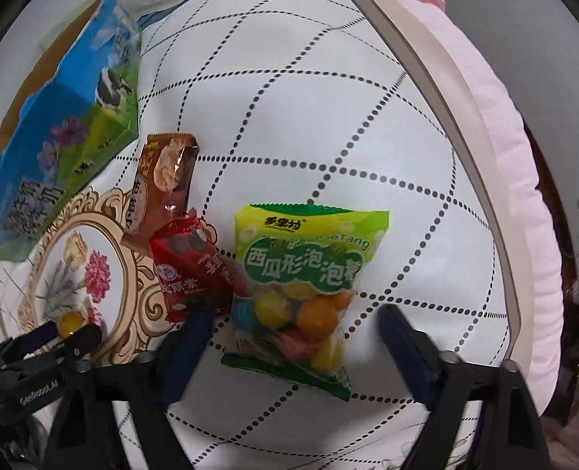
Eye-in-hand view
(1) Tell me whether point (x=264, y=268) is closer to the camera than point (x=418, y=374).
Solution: Nope
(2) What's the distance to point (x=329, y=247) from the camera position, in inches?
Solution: 3.7
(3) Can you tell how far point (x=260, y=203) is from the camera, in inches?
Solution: 5.0
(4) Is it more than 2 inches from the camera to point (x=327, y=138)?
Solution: Yep
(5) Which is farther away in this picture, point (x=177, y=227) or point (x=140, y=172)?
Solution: point (x=140, y=172)
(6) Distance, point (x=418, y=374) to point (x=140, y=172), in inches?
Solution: 8.1
